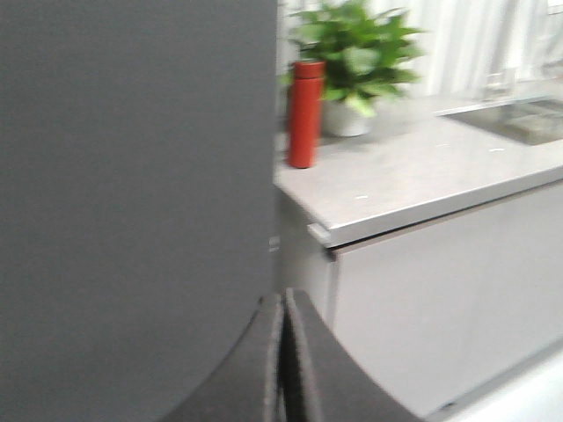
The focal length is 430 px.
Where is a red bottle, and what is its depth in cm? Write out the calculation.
Location: (305, 112)
Opposite edges: (300, 168), (308, 61)
Apparent size = sqrt((308 - 300)^2 + (168 - 61)^2) = 107 px
Real size ≈ 23.8 cm
Distance from the camera = focal length * real size / apparent size = 430 * 23.8 / 107 = 95.6 cm
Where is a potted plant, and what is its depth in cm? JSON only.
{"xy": [352, 53], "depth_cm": 96.9}
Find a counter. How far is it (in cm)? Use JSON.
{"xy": [422, 175], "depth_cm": 96.6}
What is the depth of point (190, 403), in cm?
6.6
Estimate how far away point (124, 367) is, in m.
0.550
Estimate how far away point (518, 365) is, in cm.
142.5
